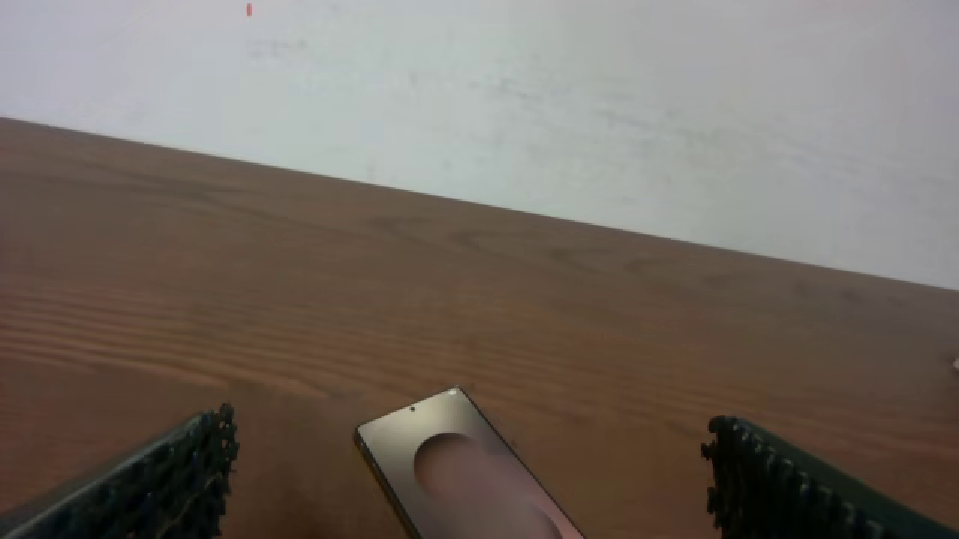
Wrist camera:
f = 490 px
- remaining gripper advance to the phone at column 468, row 482 (millimetres): 118
- wrist-cam TCP alignment to the phone at column 468, row 482 (millimetres; use signs: + is left and up): 8, -151
